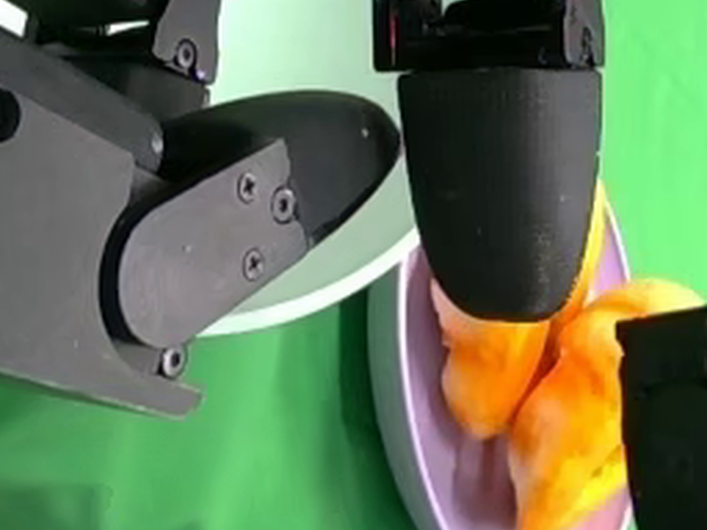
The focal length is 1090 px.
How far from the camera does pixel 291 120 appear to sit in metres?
0.12

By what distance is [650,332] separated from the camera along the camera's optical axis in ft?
0.81

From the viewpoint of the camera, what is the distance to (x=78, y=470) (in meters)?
0.27

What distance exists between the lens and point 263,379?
320 mm

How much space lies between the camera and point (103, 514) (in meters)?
0.27

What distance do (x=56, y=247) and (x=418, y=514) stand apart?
0.28 m

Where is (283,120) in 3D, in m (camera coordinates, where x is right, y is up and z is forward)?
(-0.008, 0.017, 0.124)

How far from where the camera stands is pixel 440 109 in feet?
0.43

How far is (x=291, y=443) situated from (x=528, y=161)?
213 mm

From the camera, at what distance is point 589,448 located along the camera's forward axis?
37.1 cm

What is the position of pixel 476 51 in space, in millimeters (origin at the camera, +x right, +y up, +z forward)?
(15, 27, 133)

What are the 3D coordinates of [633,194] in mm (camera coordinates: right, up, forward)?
(151, 38, 575)

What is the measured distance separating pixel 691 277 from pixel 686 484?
0.42 metres

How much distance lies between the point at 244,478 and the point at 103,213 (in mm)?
222

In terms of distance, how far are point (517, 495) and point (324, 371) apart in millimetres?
92

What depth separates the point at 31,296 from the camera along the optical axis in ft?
0.30

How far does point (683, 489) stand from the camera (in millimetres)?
235

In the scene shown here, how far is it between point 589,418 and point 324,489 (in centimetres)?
9.3
